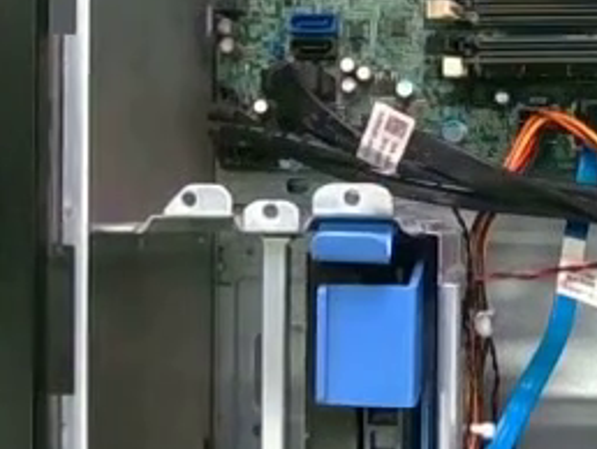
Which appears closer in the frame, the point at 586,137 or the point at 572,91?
the point at 586,137

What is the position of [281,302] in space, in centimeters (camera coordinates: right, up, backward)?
(-0.3, -1.7, -20.5)

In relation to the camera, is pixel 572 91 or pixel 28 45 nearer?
pixel 28 45

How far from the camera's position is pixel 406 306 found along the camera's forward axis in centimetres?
19.6

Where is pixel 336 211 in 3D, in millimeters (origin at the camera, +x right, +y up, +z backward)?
(9, 3, -198)

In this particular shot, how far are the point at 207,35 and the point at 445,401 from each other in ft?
0.59

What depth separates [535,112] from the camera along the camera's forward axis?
300 mm

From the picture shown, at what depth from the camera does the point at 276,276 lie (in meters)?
0.20

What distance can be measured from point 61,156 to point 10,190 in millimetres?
13

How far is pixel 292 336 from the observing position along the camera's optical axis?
21.1 centimetres

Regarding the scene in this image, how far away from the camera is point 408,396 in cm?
19.6

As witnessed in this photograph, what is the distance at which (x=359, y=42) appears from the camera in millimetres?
339

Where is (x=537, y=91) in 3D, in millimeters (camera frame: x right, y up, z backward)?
(86, 48, -322)

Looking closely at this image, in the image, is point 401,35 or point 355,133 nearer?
point 355,133

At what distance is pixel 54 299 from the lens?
0.20 meters

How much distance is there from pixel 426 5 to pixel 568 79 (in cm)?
5.7

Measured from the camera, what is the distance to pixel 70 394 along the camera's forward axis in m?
0.20

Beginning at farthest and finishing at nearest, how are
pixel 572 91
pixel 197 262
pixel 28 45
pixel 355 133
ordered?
pixel 197 262 > pixel 572 91 > pixel 355 133 > pixel 28 45

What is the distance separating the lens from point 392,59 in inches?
13.26

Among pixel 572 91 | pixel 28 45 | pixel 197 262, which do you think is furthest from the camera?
pixel 197 262

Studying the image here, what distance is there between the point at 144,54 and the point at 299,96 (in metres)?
0.05

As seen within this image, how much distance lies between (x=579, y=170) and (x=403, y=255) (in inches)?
4.20

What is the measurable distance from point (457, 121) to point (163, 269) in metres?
0.12
